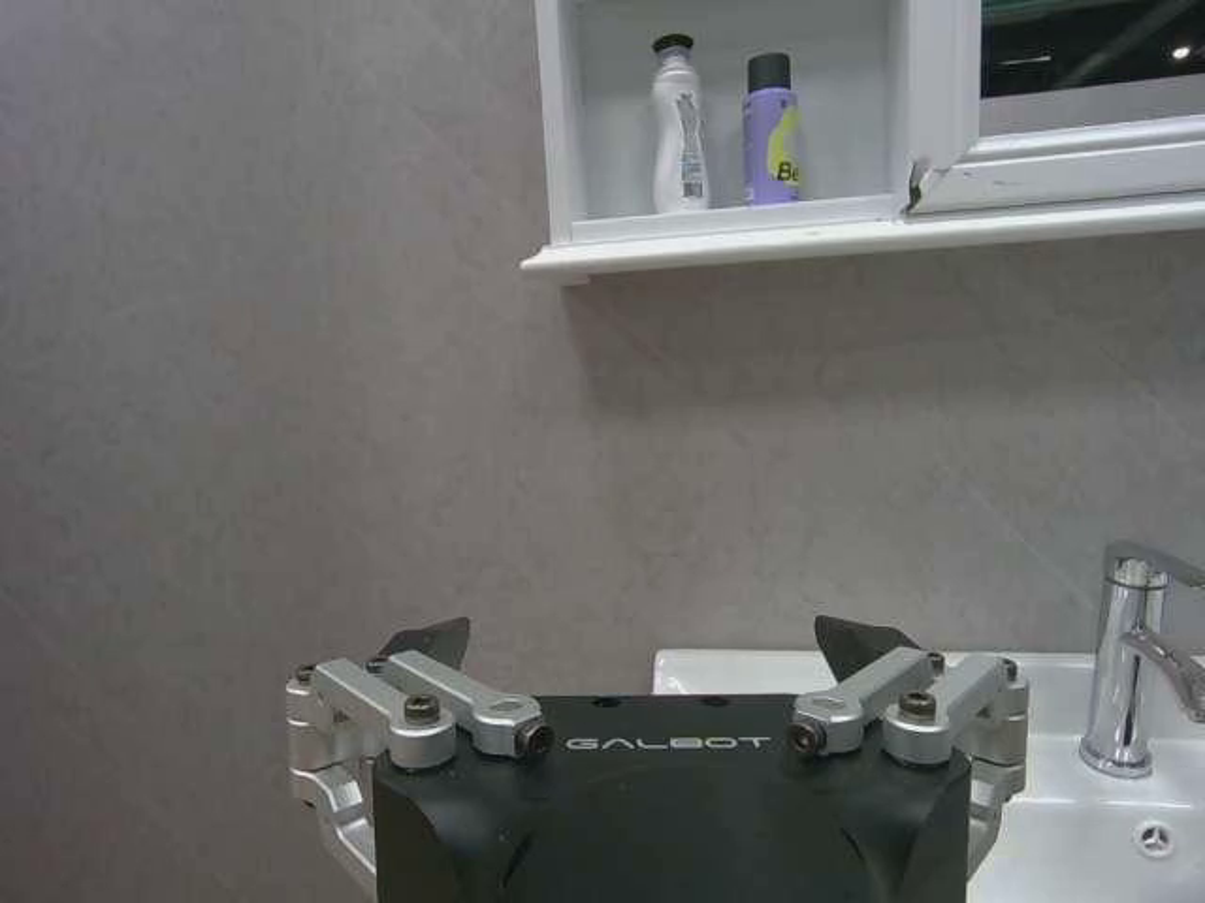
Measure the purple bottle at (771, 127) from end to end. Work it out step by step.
Real size ≈ 11.8 cm
Edges: (771, 53), (771, 202)
Apparent size = 202 - 53 = 149 px
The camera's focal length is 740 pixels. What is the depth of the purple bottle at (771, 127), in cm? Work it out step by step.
Depth = focal length · real size / apparent size = 740 · 11.8 / 149 = 58.6 cm
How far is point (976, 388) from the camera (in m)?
0.65
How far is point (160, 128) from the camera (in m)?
0.75
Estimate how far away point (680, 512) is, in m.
0.71
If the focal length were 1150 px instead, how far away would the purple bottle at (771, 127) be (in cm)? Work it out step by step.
Depth = focal length · real size / apparent size = 1150 · 11.8 / 149 = 91.1 cm
